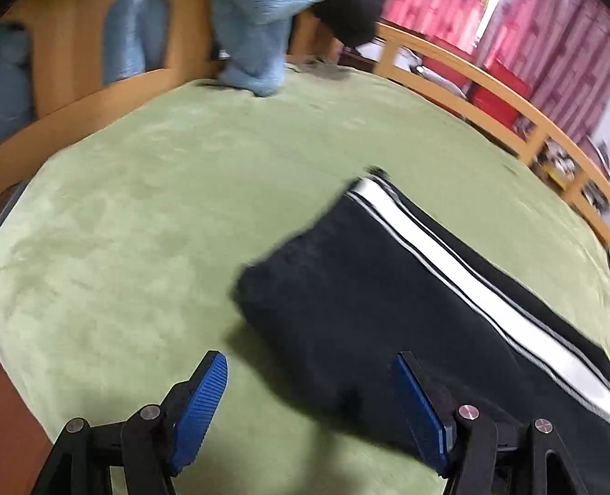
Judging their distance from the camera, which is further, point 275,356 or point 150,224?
point 150,224

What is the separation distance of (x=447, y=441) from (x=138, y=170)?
1.064ft

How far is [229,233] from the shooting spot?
0.229 m

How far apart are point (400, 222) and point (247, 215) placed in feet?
0.453

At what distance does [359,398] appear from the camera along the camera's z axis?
5.49 inches

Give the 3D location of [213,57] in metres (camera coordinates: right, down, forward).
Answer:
(-0.187, -0.402, 0.464)

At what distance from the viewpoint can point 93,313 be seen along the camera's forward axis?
0.480 feet

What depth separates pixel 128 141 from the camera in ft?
0.946

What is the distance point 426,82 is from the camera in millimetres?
870

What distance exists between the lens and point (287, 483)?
112 millimetres

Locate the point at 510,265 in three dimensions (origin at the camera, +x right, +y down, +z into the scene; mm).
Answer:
(301, 17, 333)

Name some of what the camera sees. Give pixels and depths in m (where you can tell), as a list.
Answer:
- leg hem (360, 189): 0.250 m
- green cover (139, 221): 0.211 m
- wooden bed rail (498, 97)

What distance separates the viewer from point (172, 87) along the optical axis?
16.54 inches

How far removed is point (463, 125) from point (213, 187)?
92.7cm

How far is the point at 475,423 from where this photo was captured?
5.9 cm

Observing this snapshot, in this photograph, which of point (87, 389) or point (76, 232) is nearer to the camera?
point (87, 389)

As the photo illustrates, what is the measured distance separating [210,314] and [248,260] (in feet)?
0.182

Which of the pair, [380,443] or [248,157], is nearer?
[380,443]
